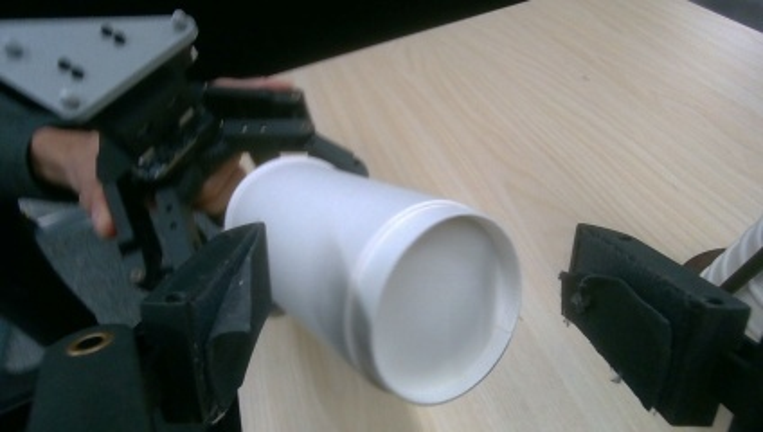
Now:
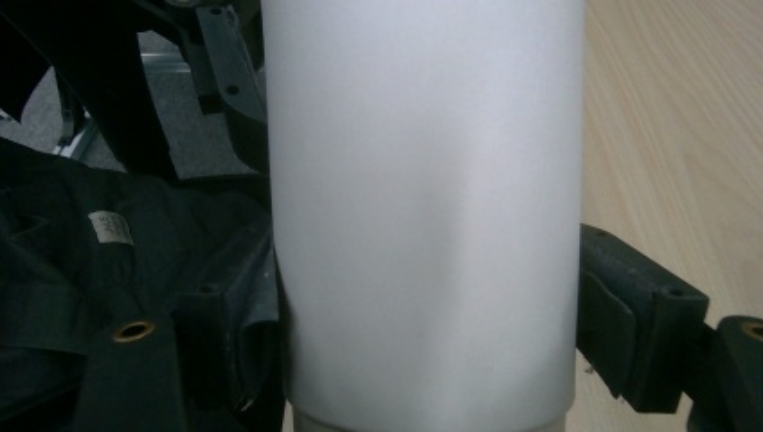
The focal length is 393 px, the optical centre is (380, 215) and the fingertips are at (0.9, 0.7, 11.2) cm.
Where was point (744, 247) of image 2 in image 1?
[562, 242]
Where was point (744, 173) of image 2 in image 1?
[548, 185]
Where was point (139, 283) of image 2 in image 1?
out of view
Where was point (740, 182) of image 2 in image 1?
[548, 193]
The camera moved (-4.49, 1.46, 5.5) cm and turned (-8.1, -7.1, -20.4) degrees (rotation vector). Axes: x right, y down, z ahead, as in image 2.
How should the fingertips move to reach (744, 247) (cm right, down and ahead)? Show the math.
Same point in image 1: (562, 242)
Lens distortion: small
With the camera's turn undone = (562, 242) rotated by (8.1, 7.1, 20.4) degrees = (609, 262)
Parallax in x = 609 - 744 = -135 px
Pixels from centre = 609 - 380 = 229 px
Depth = (focal length × move right - pixels from centre × move ahead) / parallax = (393 × (-4.49) - 229 × 5.5) / (-135) = (-1764.57 - 1259.5) / (-135) = -3024.07 / (-135) = 22.4 cm
Right of the camera ≈ 21.0 cm
Down from the camera ≈ 1.8 cm
From the fingertips = (right, down, depth) - fingertips = (21.0, 1.8, 22.4) - (0.9, 0.7, 11.2) = (20.1, 1.1, 11.2) cm
If I closed now, would that point be between the fingertips? no
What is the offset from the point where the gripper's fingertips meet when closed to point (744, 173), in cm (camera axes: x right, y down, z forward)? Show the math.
Same point in image 1: (548, 185)
Lens distortion: small
With the camera's turn undone = (548, 185) rotated by (8.1, 7.1, 20.4) degrees = (620, 200)
Parallax in x = 620 - 744 = -124 px
Pixels from centre = 620 - 380 = 240 px
Depth = (focal length × move right - pixels from centre × move ahead) / parallax = (393 × (-4.49) - 240 × 5.5) / (-124) = (-1764.57 - 1320) / (-124) = -3084.57 / (-124) = 24.9 cm
Right of the camera ≈ 23.3 cm
Down from the camera ≈ -2.7 cm
From the fingertips = (right, down, depth) - fingertips = (23.3, -2.7, 24.9) - (0.9, 0.7, 11.2) = (22.4, -3.4, 13.7) cm
If I closed now, would that point be between the fingertips? no
